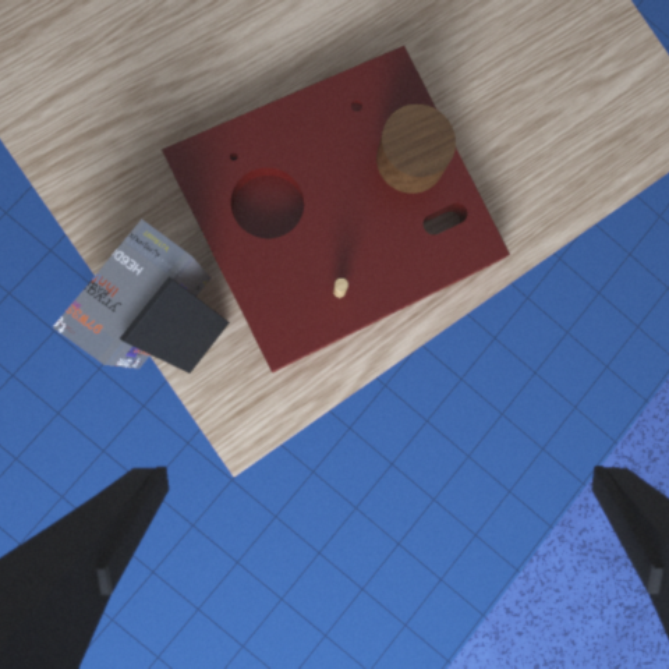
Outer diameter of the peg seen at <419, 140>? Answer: 46 mm
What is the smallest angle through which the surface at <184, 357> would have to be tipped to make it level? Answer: 72°
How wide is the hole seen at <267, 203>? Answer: 47 mm
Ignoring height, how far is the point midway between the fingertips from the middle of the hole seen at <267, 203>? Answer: 146 mm
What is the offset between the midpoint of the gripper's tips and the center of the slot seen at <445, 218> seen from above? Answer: 151 mm
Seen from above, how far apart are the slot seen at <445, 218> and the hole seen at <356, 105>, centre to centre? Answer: 96 mm
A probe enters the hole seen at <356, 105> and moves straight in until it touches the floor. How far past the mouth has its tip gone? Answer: 3 mm
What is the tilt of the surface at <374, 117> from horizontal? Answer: 0°
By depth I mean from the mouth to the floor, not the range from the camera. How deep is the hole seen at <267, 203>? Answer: 15 mm
